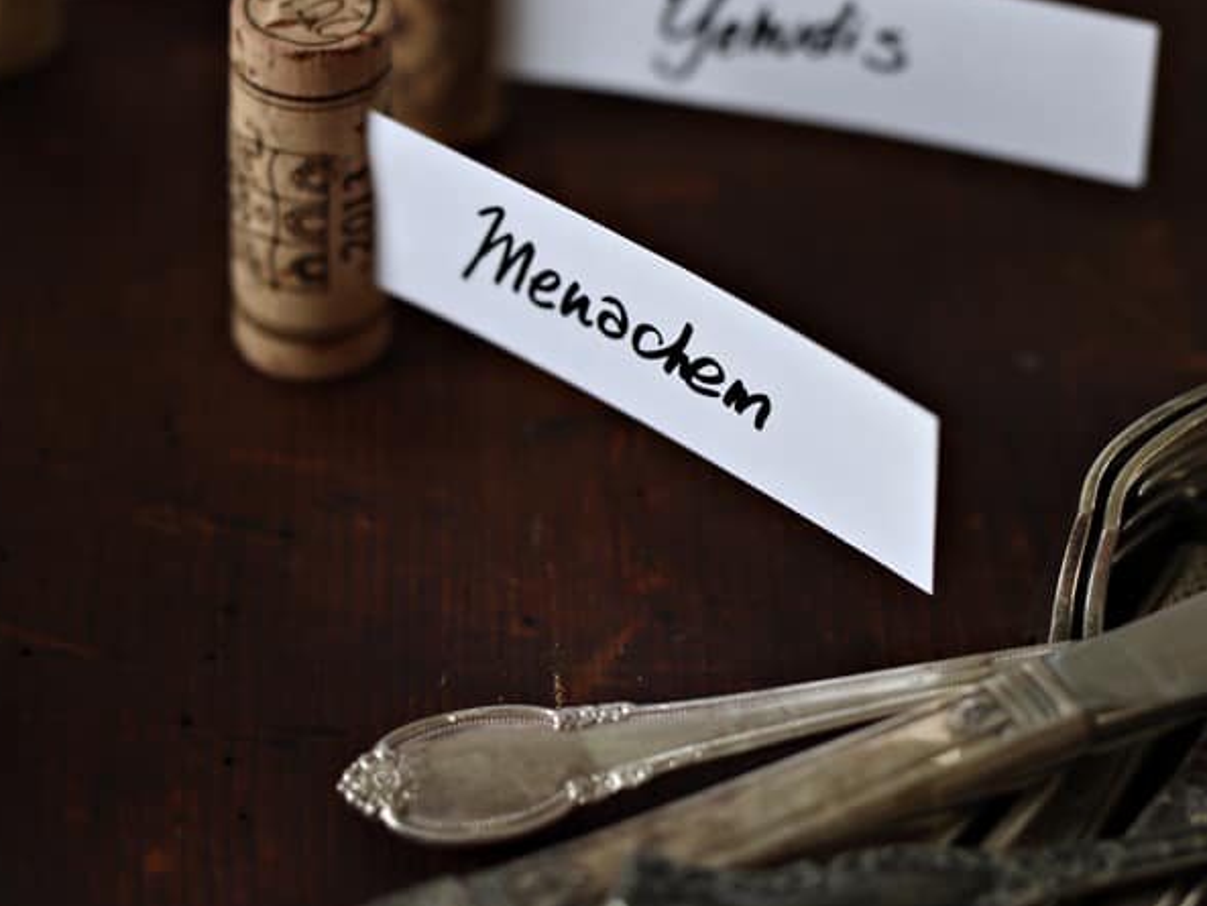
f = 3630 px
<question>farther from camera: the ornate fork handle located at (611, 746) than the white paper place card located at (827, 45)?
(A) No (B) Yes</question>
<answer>(A) No</answer>
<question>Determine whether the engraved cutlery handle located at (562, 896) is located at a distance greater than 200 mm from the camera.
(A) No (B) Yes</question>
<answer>(B) Yes</answer>
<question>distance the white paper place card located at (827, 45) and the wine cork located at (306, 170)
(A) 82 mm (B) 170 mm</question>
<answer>(A) 82 mm</answer>
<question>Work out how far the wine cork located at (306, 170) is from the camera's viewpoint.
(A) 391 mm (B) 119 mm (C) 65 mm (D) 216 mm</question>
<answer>(A) 391 mm</answer>
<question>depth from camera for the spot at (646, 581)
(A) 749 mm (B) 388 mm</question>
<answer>(B) 388 mm</answer>
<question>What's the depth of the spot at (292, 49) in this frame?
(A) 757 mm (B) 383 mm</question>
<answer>(B) 383 mm</answer>
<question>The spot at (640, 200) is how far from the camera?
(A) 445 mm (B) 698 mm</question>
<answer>(A) 445 mm</answer>
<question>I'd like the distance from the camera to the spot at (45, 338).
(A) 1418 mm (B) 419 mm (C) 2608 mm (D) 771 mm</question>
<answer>(B) 419 mm</answer>
